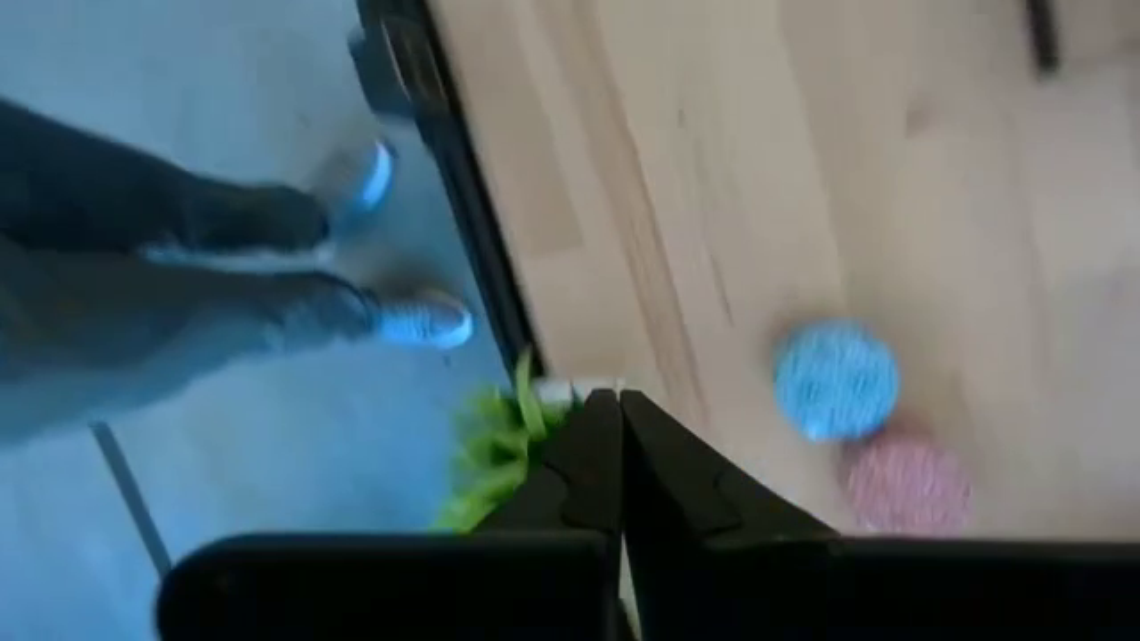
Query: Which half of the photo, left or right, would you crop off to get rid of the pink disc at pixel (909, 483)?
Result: right
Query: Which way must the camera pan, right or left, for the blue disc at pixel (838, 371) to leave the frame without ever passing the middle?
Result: left
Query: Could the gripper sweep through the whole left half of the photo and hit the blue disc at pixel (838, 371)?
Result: no
